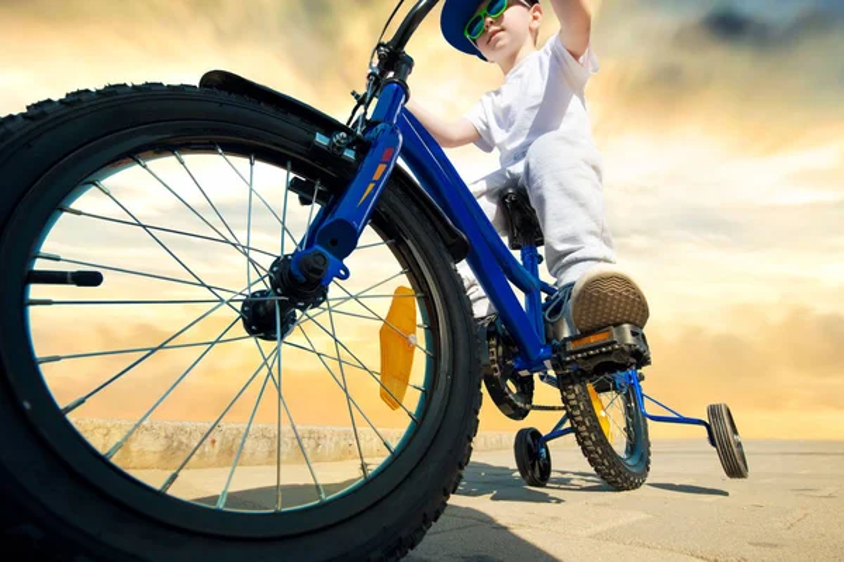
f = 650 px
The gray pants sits 33.4 inches from the camera.
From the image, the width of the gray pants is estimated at 10.2 inches.
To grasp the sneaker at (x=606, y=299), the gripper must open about 2.8 inches.
